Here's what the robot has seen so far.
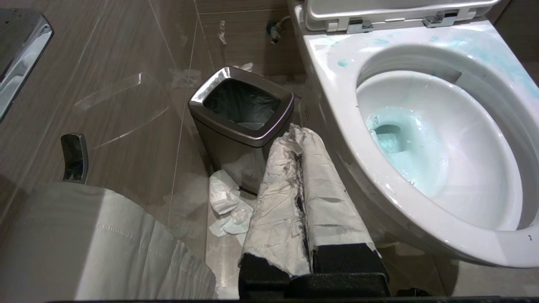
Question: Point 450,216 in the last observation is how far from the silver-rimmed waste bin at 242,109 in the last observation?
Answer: It's about 56.7cm.

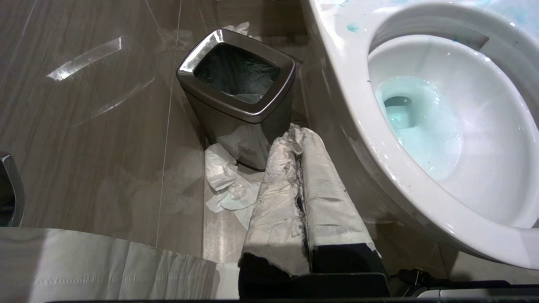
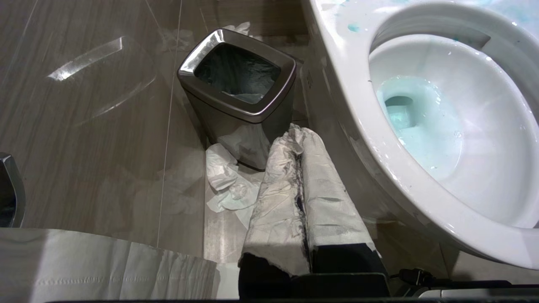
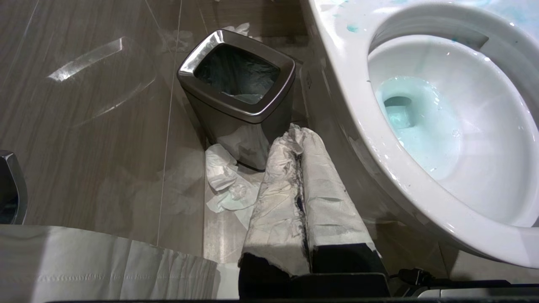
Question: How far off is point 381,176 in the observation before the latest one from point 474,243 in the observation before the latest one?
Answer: About 12.2cm.

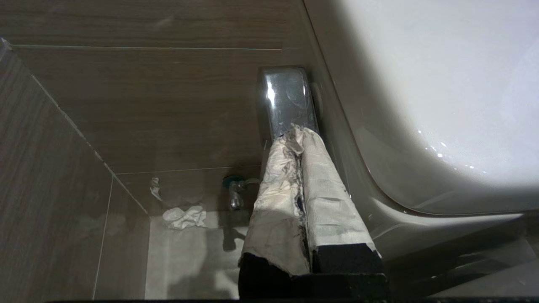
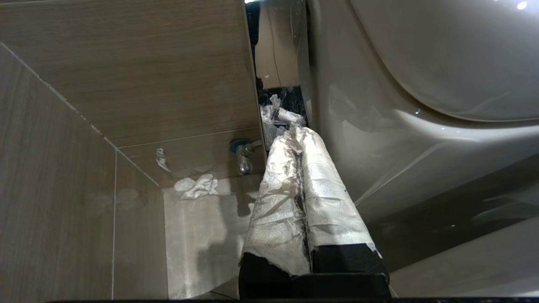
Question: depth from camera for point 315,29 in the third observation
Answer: 47.7cm.

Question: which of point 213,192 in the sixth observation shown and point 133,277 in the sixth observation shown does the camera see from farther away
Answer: point 213,192 in the sixth observation shown

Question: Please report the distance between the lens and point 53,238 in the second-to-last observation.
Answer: It's roughly 36.9cm from the lens.

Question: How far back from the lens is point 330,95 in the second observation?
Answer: Roughly 44.4cm.

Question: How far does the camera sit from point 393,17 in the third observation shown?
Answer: Estimated at 47.7cm.

